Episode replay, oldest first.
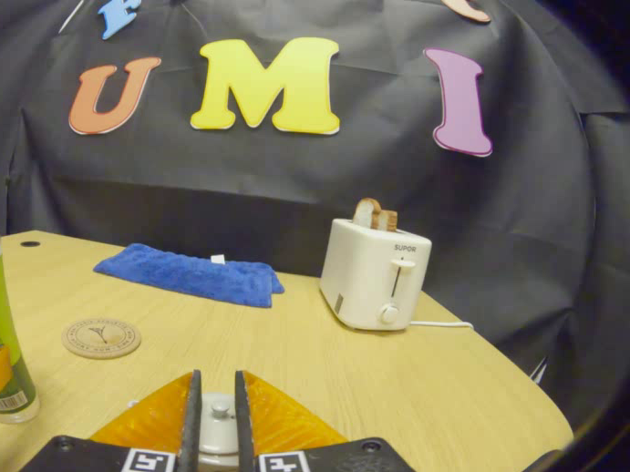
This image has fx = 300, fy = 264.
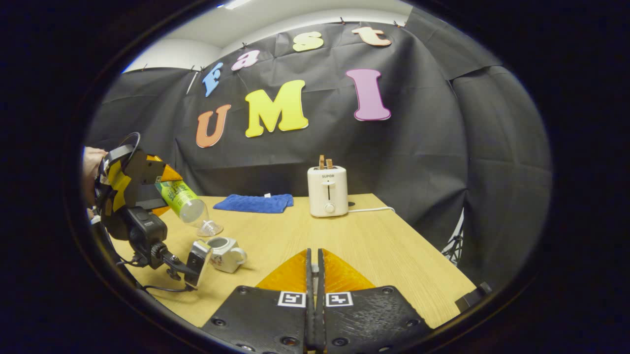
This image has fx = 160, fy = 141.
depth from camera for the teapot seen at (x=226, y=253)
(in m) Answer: 0.214
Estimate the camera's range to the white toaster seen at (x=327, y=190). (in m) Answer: 0.497
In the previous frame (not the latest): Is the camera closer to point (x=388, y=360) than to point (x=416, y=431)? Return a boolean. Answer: False
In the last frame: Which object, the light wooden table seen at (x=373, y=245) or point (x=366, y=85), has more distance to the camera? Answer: point (x=366, y=85)
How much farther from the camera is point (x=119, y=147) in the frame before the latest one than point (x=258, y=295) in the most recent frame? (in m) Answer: 0.657
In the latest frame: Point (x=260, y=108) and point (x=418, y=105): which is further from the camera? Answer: point (x=260, y=108)
